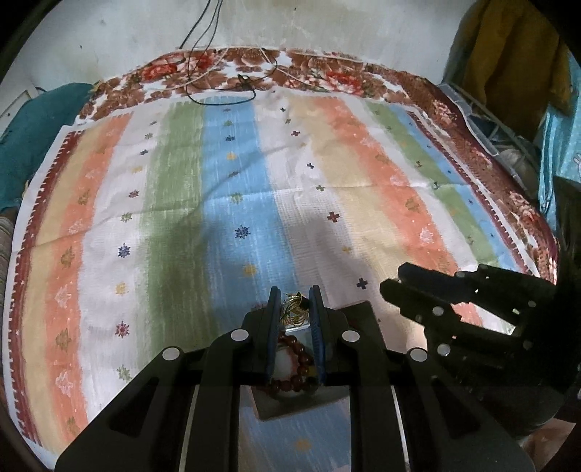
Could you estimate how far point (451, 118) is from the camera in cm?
76.6

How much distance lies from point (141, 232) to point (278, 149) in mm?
295

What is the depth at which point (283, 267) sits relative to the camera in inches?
11.72

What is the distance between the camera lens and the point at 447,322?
0.092 m

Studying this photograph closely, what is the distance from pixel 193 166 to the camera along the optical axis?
36.3 centimetres

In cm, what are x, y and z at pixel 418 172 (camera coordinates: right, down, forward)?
(31.2, -17.0, 48.4)

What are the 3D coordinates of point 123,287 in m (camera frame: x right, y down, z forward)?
(-0.232, 0.065, 0.234)

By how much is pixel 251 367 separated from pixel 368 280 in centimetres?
26.6

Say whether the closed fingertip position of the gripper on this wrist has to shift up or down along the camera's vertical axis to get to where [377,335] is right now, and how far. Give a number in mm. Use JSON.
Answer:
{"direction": "down", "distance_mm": 65}

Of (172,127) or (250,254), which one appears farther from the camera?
(172,127)

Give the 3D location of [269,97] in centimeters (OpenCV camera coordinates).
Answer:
(-6.9, -39.7, 53.3)

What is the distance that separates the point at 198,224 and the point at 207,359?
0.899 ft

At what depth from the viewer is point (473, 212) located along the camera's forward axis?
457 millimetres

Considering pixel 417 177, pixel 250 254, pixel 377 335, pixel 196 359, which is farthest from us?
pixel 417 177

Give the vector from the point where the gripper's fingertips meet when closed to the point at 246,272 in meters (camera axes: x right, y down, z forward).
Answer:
(-0.063, 0.008, 0.155)

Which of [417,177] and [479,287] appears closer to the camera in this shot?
[479,287]

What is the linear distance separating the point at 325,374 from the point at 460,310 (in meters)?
0.375

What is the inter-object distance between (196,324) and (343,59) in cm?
106.0

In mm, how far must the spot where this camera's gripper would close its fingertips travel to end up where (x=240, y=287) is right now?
160

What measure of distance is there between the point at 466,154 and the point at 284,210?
2.755 ft

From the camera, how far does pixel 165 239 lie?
284mm

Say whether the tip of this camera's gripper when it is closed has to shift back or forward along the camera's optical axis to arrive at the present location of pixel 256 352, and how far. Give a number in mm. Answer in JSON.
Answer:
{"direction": "back", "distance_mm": 56}

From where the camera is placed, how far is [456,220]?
42.1 cm

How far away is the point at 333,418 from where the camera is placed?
0.648ft

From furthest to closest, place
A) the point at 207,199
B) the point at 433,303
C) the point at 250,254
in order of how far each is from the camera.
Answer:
the point at 207,199 > the point at 250,254 > the point at 433,303

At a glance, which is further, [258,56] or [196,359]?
[258,56]

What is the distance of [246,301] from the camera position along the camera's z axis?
0.265 m
